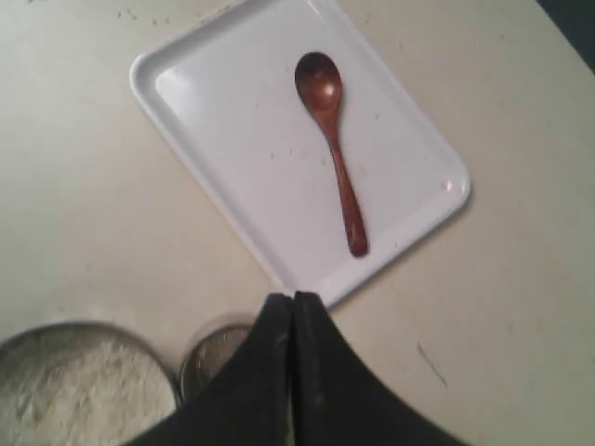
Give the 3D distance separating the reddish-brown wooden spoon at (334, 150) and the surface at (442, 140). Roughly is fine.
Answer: roughly 10 cm
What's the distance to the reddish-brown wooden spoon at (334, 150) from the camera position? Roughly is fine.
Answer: Estimated at 38 cm.
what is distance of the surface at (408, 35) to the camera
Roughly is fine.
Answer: I'd estimate 42 cm.
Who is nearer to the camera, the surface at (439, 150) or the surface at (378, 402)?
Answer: The surface at (378, 402) sits closer.
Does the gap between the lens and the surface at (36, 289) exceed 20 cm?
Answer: yes
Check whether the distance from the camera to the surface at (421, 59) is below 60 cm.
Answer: yes
